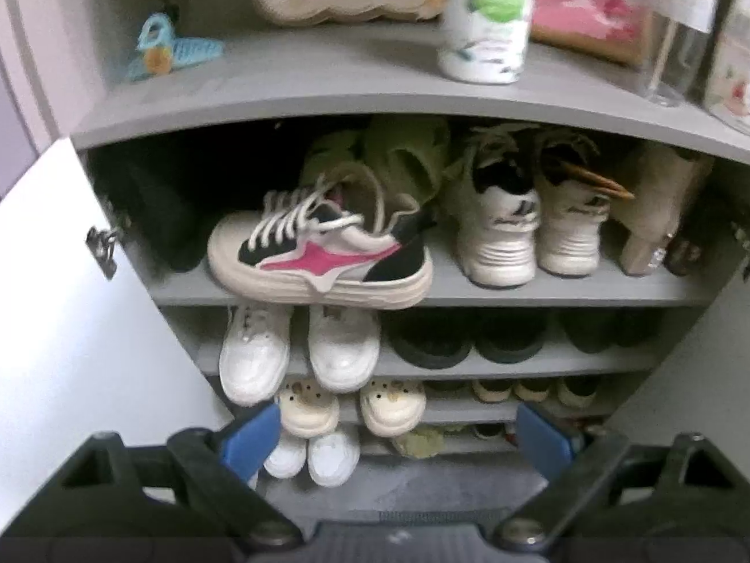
<question>In the real world, how wide is the pink-and-white sneaker at pixel (311, 247)?</question>
<answer>Around 12.5 cm.</answer>
<question>How far apart are the white sneaker at pixel (342, 334) and the white shoe at pixel (390, 404) in real space, point to point?</question>
<answer>Around 18.0 cm.</answer>
<question>What's the distance from my viewpoint to the white shoe at pixel (390, 404)?</question>
<answer>Around 67.0 cm.</answer>
<question>What's the depth to the pink-and-white sneaker at pixel (311, 247)?</question>
<answer>Around 38.8 cm.</answer>
